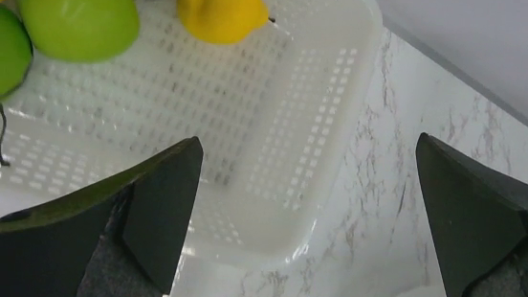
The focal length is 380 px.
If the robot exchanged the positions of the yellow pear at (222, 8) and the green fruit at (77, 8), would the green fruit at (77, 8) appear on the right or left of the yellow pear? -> right
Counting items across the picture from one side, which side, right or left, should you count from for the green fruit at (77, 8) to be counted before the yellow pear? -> left
